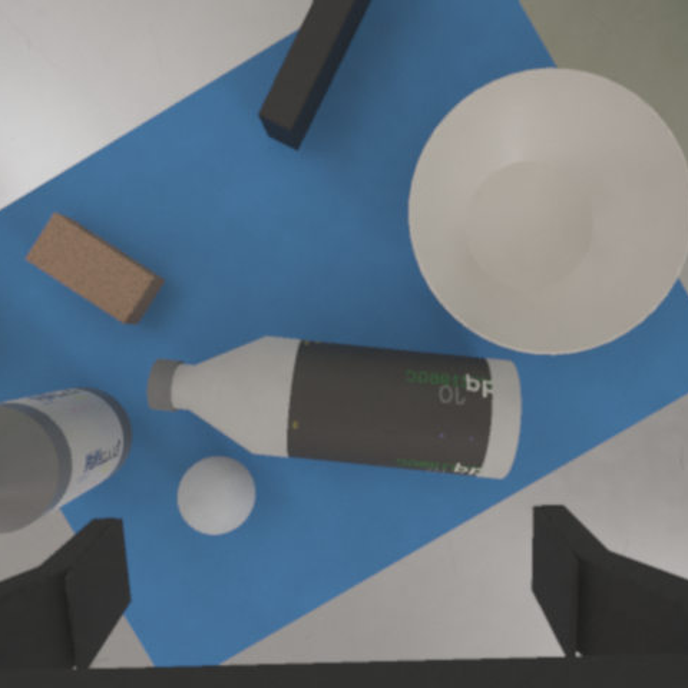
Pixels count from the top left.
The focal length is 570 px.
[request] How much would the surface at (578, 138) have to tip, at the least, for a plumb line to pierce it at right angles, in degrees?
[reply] Approx. 44°.
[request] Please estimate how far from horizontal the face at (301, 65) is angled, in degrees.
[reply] Approx. 0°.
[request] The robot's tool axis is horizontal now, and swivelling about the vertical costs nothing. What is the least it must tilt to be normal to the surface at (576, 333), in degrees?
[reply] Approx. 40°.
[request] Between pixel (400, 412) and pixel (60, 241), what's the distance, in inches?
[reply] Approx. 9.0 in.
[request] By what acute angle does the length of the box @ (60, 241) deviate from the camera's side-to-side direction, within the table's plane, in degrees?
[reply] Approx. 33°.
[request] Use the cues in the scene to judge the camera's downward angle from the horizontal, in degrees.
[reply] Approx. 88°.
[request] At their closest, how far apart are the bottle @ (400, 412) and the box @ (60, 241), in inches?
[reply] Approx. 1.3 in.
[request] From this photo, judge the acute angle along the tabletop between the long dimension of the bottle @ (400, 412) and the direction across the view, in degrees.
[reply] Approx. 6°.
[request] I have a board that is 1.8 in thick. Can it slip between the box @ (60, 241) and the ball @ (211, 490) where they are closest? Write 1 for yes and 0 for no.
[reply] 1
